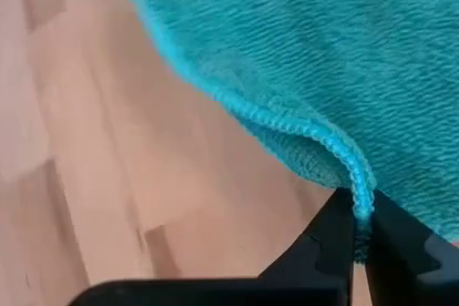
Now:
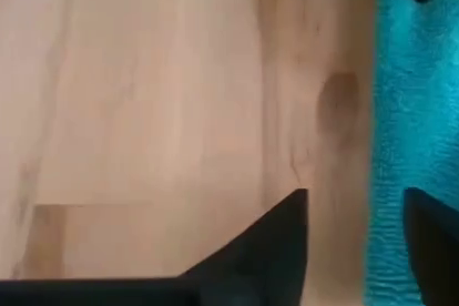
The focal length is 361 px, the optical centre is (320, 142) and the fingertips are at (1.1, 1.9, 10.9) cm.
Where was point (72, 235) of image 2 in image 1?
[174, 243]
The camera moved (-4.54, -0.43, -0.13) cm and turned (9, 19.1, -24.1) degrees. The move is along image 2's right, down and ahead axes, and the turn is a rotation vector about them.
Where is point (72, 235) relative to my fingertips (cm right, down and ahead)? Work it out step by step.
Same point in image 1: (174, 243)
Lens distortion: small
Without the rotation = (174, 243) rotated by (-9, -19.1, 24.1) degrees = (-61, 219)
Shift in x = -61 - 72 = -133 px
Pixels from centre = -61 - 320 = -381 px
Depth = (focal length · move right - pixels from centre · move ahead) / shift = (361 · (-4.54) - (-381) · (-0.13)) / (-133) = (-1638.94 - 49.53) / (-133) = -1688.47 / (-133) = 12.7 cm
Right of the camera = (x - centre x) · depth / focal length = (72 - 320) · 12.7 / 361 = -8.7 cm
Down from the camera = (y - centre y) · depth / focal length = (235 - 142) · 12.7 / 361 = 3.3 cm
Offset = (right, down, depth) - fingertips = (-8.7, 3.3, 12.7) - (1.1, 1.9, 10.9) = (-9.8, 1.4, 1.8) cm
Between the fingers? no
